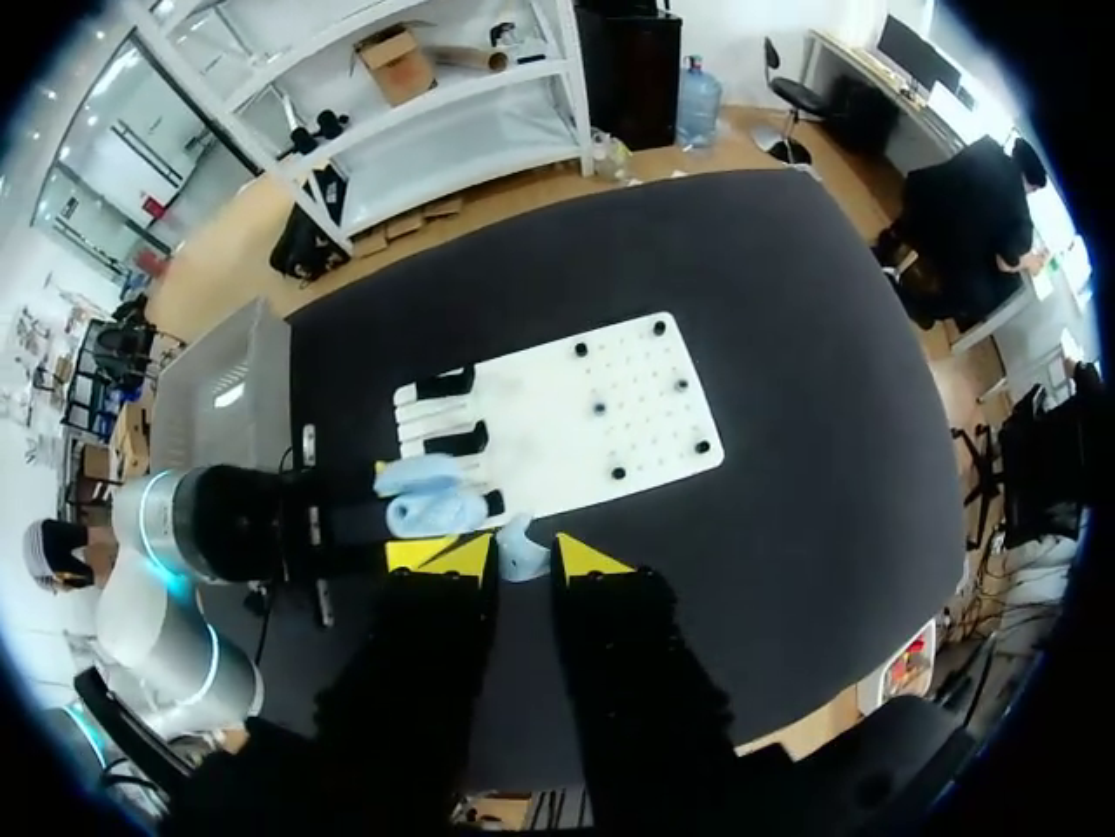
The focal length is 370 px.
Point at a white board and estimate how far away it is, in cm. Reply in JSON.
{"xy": [554, 454], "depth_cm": 32.9}
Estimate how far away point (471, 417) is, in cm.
35.1
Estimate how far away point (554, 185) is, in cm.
137.3
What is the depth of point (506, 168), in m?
1.277
